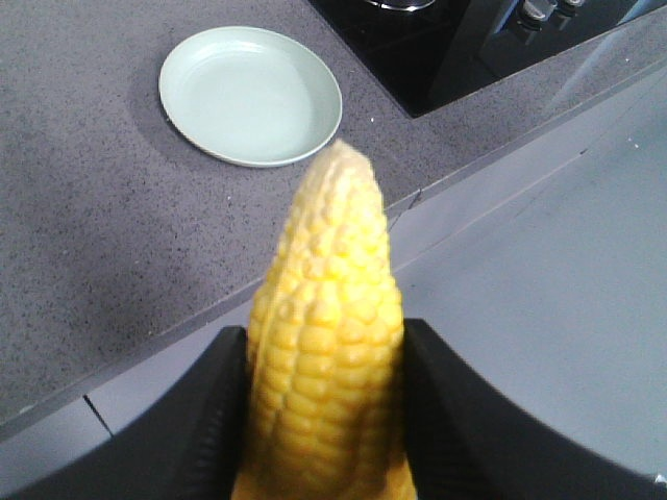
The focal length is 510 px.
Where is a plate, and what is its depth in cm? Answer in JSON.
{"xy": [246, 93], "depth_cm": 57.0}
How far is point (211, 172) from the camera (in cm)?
51.3
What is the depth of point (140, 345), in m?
0.415
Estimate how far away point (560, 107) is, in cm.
69.1
